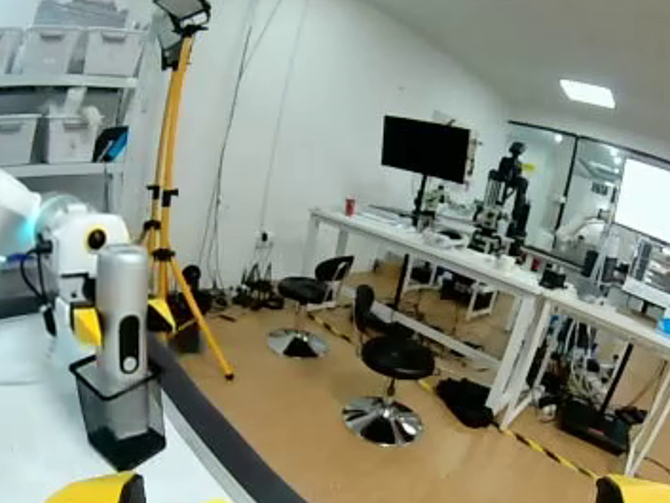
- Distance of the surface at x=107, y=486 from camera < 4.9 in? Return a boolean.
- True
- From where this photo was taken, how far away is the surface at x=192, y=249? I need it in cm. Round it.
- 271 cm
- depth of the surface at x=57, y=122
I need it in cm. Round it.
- 150 cm
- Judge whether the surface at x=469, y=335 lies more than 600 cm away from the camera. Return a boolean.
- False
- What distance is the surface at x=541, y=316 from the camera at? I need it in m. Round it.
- 1.67 m
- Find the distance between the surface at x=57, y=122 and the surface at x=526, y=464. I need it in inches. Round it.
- 106 in
